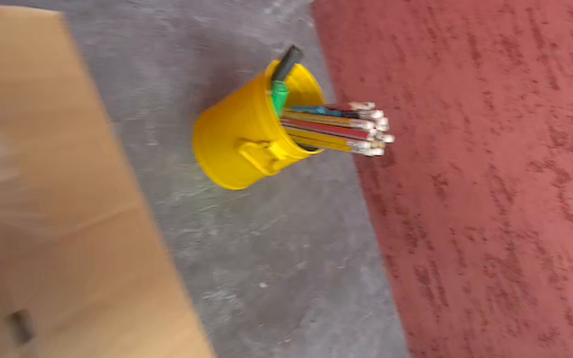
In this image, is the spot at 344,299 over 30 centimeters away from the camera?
yep
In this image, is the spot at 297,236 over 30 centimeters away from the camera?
yep
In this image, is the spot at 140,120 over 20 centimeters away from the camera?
yep
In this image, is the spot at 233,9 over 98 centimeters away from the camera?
nope
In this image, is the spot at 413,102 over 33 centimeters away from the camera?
yep
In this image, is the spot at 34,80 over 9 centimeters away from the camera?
yep
